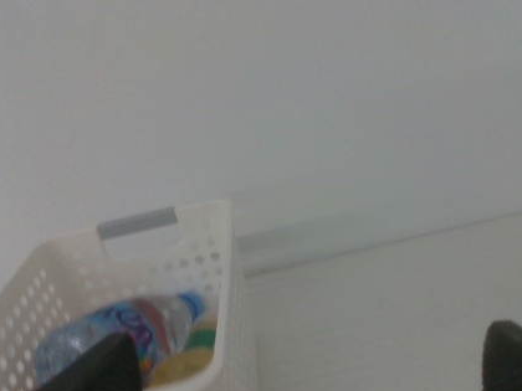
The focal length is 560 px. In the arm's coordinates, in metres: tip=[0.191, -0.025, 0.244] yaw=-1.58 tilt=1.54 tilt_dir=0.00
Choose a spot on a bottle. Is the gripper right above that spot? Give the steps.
Bottle: pixel (154, 318)
Where the gripper would land: below the picture
Gap right in the picture ≈ -0.140 m
Gap up in the picture ≈ 0.268 m
Picture right, in the arm's axes = (cos(yaw), sin(yaw)) = (cos(-1.58), sin(-1.58)) = (-0.009, -1.000)
Picture up, in the arm's axes = (-sin(yaw), cos(yaw)) = (1.000, -0.009)
Move = gap right × picture right + gap up × picture up = -0.140 × (-0.009, -1.000) + 0.268 × (1.000, -0.009) = (0.269, 0.138) m
New position = tip + move = (0.191, -0.025) + (0.269, 0.138) = (0.460, 0.113) m
Length of the move = √(0.269² + 0.138²) = 0.302 m
Lined up (within 0.02 m)? 0.302 ≥ 0.02, so no
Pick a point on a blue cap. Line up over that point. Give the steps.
Blue cap: pixel (190, 298)
Where the gripper would land: below the picture
Gap right in the picture ≈ -0.135 m
Gap up in the picture ≈ 0.349 m
Picture right, in the arm's axes = (cos(yaw), sin(yaw)) = (cos(-1.58), sin(-1.58)) = (-0.009, -1.000)
Picture up, in the arm's axes = (-sin(yaw), cos(yaw)) = (1.000, -0.009)
Move = gap right × picture right + gap up × picture up = -0.135 × (-0.009, -1.000) + 0.349 × (1.000, -0.009) = (0.350, 0.132) m
New position = tip + move = (0.191, -0.025) + (0.350, 0.132) = (0.541, 0.107) m
Length of the move = √(0.350² + 0.132²) = 0.374 m
Lined up before the move (within 0.02 m)? 0.374 ≥ 0.02, so no
